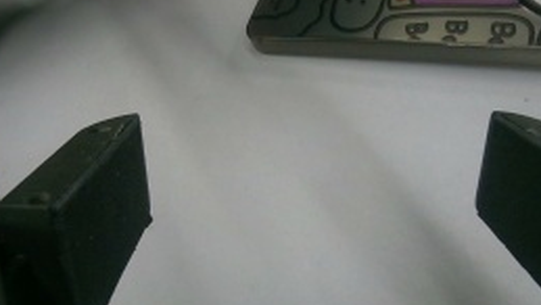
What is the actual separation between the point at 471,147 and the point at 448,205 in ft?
0.072

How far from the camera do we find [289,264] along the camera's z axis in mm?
152

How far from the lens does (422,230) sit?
0.141m

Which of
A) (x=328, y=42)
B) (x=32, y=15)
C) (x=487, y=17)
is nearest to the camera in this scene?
(x=487, y=17)

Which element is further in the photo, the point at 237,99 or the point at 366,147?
the point at 237,99

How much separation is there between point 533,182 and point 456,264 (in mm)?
65

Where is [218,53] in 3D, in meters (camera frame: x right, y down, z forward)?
(-0.025, -0.047, 0.217)

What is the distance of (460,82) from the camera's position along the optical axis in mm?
161

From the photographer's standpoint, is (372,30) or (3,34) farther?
(3,34)

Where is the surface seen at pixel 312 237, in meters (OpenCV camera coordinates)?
(0.014, 0.029, 0.154)

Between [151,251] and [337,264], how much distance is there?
7.4 centimetres

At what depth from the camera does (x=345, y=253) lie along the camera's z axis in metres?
0.147

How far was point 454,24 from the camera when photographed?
0.161m

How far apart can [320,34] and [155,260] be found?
110 millimetres

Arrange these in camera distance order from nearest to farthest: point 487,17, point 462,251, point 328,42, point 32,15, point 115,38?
point 462,251, point 487,17, point 328,42, point 115,38, point 32,15

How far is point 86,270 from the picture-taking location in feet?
0.256

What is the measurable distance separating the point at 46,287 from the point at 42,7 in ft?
0.938

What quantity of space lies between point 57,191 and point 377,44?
13.2cm

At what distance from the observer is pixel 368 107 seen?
171mm

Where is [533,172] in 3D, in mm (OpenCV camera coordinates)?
(44, 3, 75)

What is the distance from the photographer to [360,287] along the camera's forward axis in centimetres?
14.0

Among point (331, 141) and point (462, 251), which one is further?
point (331, 141)

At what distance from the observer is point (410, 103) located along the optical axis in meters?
0.165
